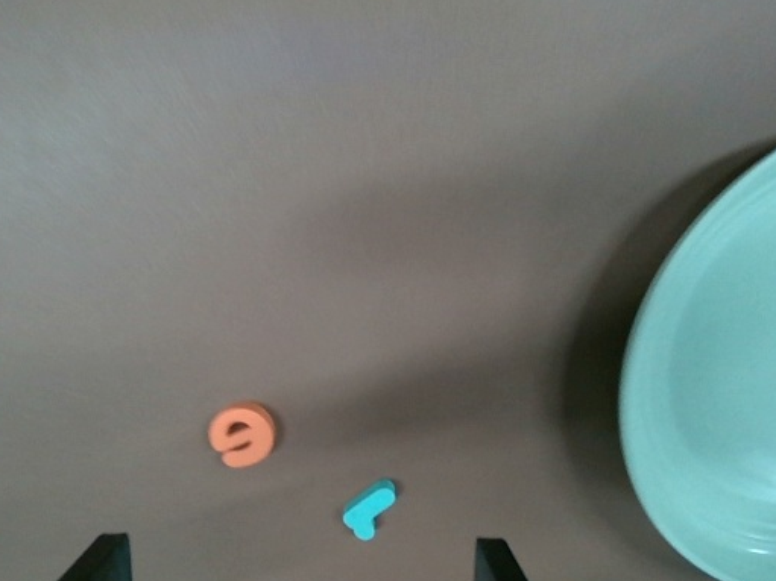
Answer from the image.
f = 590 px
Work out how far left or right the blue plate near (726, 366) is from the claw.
It comes to 16.2 cm right.
